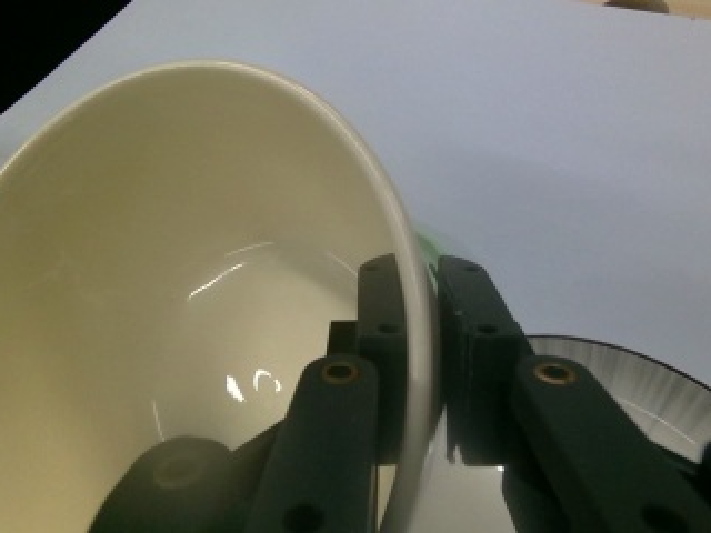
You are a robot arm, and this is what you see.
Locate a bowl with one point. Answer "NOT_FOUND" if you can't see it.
[161, 334]
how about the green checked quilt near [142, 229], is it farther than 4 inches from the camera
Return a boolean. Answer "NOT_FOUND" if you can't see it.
NOT_FOUND
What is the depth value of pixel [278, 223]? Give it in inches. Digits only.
6
